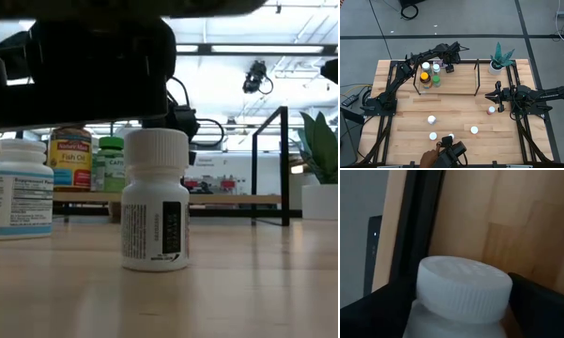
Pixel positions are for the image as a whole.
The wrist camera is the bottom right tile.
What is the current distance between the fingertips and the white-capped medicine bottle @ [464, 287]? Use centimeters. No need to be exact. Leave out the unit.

4

